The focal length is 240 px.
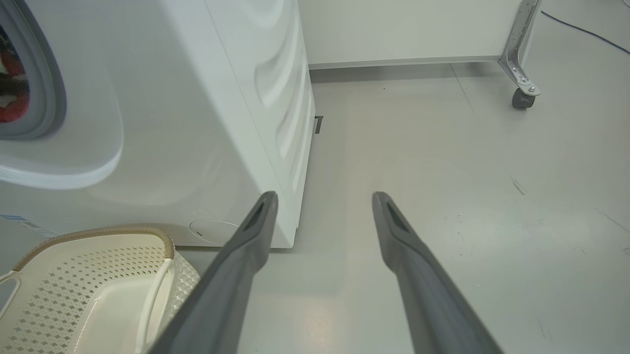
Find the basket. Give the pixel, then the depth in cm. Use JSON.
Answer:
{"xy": [121, 308], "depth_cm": 40.8}

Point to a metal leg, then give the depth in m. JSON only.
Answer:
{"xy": [522, 98], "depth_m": 0.554}

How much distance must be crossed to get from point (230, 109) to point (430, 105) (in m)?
0.596

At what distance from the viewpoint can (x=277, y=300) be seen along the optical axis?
387 mm

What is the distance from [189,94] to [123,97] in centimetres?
5.7

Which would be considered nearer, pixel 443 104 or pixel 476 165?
pixel 476 165

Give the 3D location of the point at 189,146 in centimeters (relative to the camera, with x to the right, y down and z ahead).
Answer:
(-11.9, -4.6, 23.5)

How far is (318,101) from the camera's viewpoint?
726 millimetres

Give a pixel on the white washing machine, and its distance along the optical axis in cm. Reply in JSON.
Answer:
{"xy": [196, 98], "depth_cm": 19.2}

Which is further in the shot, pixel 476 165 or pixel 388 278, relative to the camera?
pixel 476 165

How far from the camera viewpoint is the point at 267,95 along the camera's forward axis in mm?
309

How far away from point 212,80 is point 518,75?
29.48 inches

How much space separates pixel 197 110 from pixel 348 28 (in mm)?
583

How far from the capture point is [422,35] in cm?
61.0

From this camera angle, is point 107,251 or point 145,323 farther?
point 107,251

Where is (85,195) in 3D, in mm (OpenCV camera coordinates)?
(-308, 5, 320)

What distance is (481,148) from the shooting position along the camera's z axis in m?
0.517

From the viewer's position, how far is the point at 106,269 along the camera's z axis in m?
0.412

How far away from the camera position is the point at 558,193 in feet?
1.384

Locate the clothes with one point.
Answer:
(12,93)

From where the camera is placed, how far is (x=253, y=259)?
78 mm
